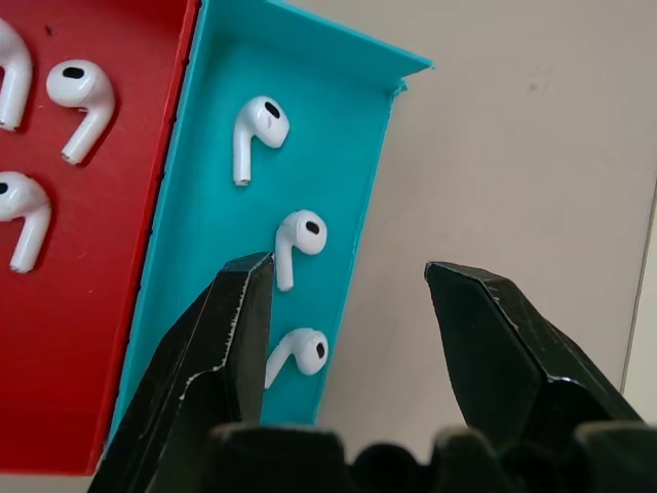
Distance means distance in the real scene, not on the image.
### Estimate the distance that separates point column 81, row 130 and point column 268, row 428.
121 mm.

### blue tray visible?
Yep.

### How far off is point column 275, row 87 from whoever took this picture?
150 mm.

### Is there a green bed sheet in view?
Nope.

